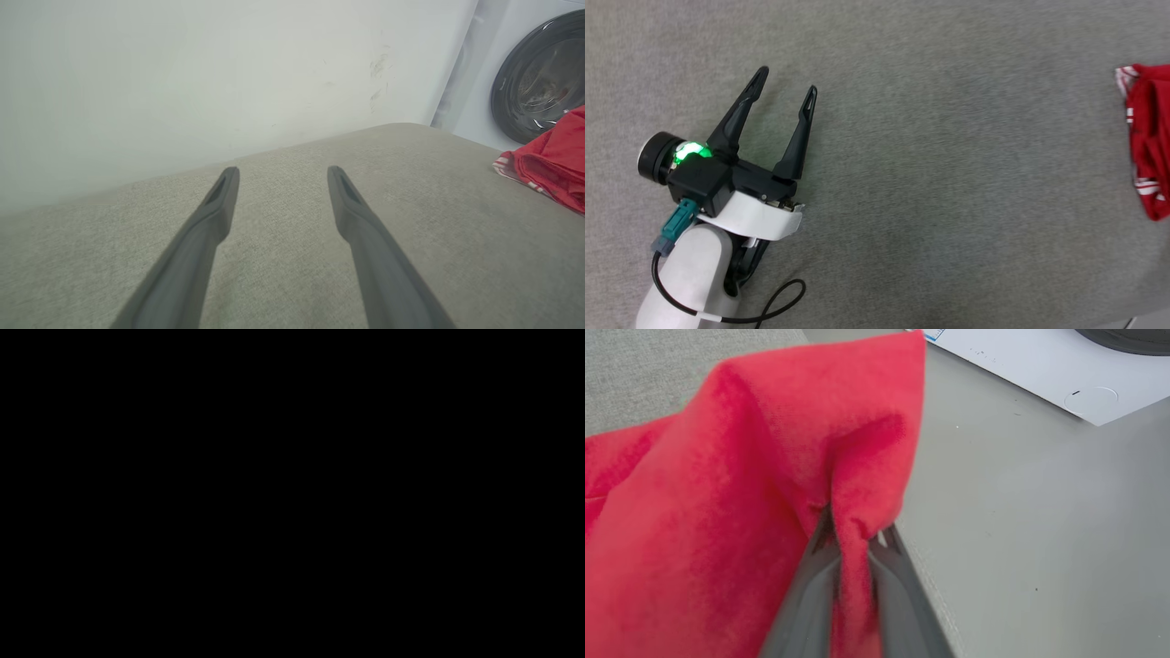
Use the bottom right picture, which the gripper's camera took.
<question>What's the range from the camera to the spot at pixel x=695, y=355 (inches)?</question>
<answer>~7.3in.</answer>
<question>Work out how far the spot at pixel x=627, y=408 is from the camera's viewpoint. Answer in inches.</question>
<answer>~6.2in.</answer>
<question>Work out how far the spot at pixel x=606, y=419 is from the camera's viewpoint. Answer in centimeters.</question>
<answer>~15.2cm.</answer>
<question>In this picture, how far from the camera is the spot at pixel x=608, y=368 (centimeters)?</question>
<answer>~16.0cm.</answer>
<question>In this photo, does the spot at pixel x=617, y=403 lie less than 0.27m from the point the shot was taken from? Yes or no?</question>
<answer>Yes.</answer>
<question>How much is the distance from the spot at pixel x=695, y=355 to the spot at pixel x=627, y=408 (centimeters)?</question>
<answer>~5.2cm.</answer>
